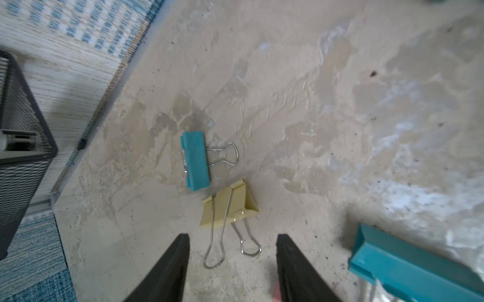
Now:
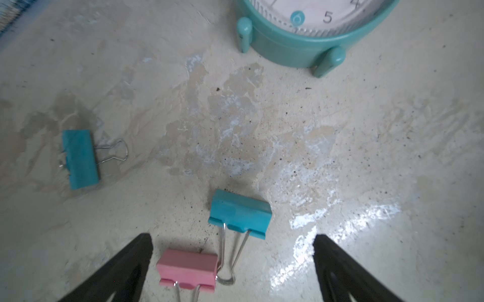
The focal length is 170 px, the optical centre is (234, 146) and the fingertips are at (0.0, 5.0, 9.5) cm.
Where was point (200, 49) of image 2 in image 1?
[344, 16]
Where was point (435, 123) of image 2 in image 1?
out of view
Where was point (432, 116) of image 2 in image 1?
out of view
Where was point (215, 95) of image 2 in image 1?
[368, 83]
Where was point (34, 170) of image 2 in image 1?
[160, 164]
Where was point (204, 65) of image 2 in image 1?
[351, 39]
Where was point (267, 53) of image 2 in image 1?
out of view
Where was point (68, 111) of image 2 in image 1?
[184, 112]
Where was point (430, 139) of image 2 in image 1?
out of view
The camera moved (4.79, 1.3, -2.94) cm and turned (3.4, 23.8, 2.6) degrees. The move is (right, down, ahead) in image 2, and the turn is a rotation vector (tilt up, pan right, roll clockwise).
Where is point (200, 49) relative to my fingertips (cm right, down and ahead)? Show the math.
In image 1: (344, 16)
Lens distortion: small
Corrected for the turn = (344, 16) rotated by (-3.4, -23.8, -2.6) degrees = (255, 46)
Disparity in x = 255 − 200 = 55 px
Pixels from centre = 255 − 234 = 21 px
Depth = (focal length × move right − pixels from centre × move ahead) / disparity = (170 × 4.79 − 21 × (-2.94)) / 55 = (814.3 − (-61.74)) / 55 = 876.04 / 55 = 15.9 cm
Right of the camera ≈ -3.2 cm
Down from the camera ≈ -8.5 cm
Offset = (right, down, depth) − fingertips = (-3.2, -8.5, 15.9) − (0.0, 5.0, 9.5) = (-3.2, -13.5, 6.4) cm
Would closing now pinch that exact spot? no
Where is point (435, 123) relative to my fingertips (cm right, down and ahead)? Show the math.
In image 1: out of view, so can't triangulate
Estimated depth ≈ 14.3 cm
Right of the camera ≈ 17.0 cm
Down from the camera ≈ -1.8 cm
Offset = (right, down, depth) − fingertips = (17.0, -1.8, 14.3) − (0.0, 5.0, 9.5) = (17.0, -6.8, 4.8) cm
Would closing now pinch that exact spot? no
